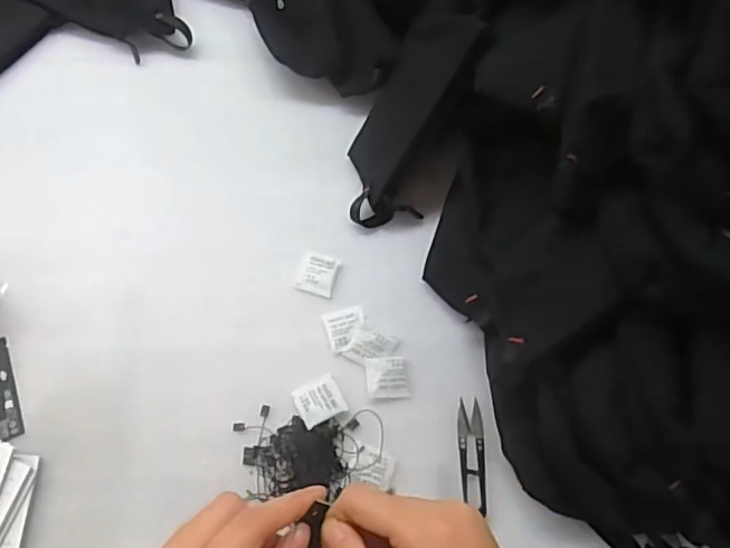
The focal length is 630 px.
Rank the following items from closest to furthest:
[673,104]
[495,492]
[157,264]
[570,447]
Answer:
[673,104] → [570,447] → [495,492] → [157,264]

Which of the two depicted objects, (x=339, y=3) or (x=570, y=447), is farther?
(x=339, y=3)

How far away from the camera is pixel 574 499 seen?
1.683 ft

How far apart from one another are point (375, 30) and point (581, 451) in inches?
17.54

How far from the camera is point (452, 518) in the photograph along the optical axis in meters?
0.283

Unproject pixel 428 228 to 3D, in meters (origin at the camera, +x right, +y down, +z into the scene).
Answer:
(0.064, -0.046, 0.644)

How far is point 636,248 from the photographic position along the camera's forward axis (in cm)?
44.9

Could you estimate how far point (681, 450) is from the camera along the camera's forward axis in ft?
1.512

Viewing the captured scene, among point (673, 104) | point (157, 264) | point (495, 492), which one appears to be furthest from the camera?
point (157, 264)

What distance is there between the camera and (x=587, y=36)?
46.1cm

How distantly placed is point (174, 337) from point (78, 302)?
0.107 m

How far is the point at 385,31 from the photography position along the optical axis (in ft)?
2.150

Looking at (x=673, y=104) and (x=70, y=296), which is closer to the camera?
(x=673, y=104)

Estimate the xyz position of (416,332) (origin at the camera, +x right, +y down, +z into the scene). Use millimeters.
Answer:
(49, 56, 609)

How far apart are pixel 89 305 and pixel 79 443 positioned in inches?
5.27

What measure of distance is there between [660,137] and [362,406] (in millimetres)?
328

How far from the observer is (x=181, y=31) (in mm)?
714

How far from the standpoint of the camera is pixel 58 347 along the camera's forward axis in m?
0.587

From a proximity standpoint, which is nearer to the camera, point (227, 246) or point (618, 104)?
point (618, 104)

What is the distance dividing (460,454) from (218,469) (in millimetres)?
215

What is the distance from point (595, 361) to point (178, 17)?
0.582m

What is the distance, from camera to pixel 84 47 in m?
0.723

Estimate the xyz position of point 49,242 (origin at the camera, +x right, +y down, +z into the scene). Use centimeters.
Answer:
(-32.9, -3.3, 63.8)
